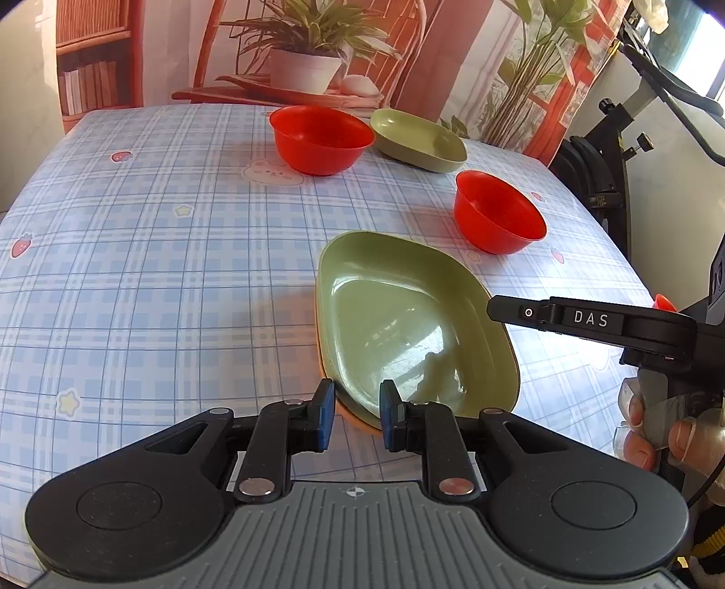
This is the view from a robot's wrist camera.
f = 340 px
1. Give the 3D distance separating the green plate @ (408,322) and the exercise bike @ (603,168).
(a) 35.8 centimetres (b) 22.0 centimetres (c) 58.2 centimetres (d) 94.8 centimetres
d
2. which one closer to camera, the green plate @ (408,322) or the exercise bike @ (603,168)?
(a) the exercise bike (b) the green plate
b
3. Guess how far the spot at pixel (425,327) is from the lens.
(a) 23.2 centimetres (b) 37.5 centimetres
a
4. I'm trying to figure out if the spot at pixel (619,370) or the spot at pixel (231,282) is closer to the camera. Which?
(a) the spot at pixel (619,370) (b) the spot at pixel (231,282)
b
5. Find the real distance, not the image one, between the spot at pixel (619,370) and the spot at pixel (231,282).
(a) 10.9 centimetres (b) 42.5 centimetres (c) 84.0 centimetres (d) 21.5 centimetres
b
